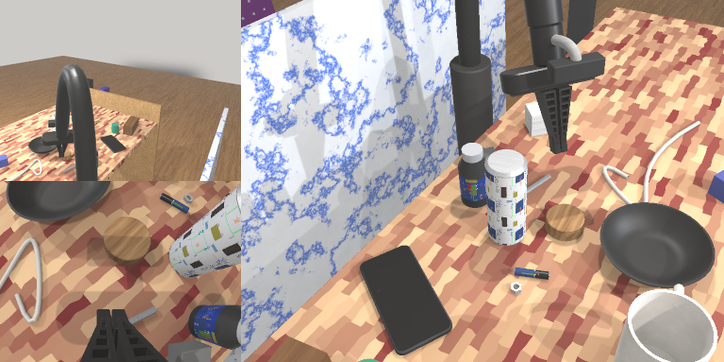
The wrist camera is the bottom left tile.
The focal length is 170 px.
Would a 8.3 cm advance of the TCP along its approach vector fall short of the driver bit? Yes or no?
no
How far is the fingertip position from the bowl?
20.5 cm
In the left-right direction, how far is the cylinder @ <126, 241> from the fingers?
right: 2.3 cm
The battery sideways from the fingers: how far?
right: 9.7 cm
